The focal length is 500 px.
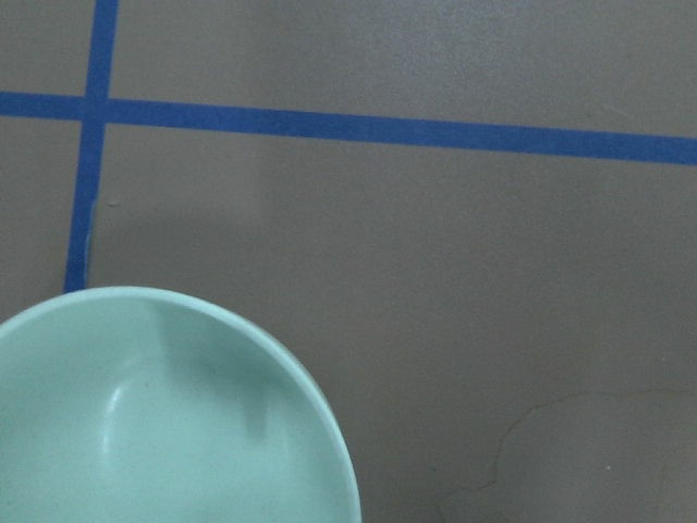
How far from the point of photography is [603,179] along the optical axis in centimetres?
18.9

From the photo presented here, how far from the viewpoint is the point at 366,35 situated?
0.195m

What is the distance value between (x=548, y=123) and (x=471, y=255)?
0.058m

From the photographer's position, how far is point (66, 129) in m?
0.204

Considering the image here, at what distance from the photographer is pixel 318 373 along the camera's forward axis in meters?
0.196

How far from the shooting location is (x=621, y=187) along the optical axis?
0.188m

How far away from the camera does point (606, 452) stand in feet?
0.617

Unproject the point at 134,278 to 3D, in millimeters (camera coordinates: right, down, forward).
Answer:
(-86, 7, 202)

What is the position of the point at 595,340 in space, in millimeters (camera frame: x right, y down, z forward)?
(93, 30, 189)

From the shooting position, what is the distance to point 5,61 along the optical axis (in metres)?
0.206

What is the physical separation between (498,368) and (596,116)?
102 millimetres

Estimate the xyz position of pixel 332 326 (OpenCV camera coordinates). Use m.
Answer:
(-0.006, 0.026, 0.196)

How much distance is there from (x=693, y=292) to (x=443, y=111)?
11.5 centimetres

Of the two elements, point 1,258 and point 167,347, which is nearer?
point 167,347

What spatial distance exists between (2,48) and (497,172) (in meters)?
0.208

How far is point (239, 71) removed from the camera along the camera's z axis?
199 millimetres

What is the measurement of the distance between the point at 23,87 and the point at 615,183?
0.238m

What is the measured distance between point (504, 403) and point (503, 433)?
1.1cm

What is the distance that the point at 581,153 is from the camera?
0.189 metres
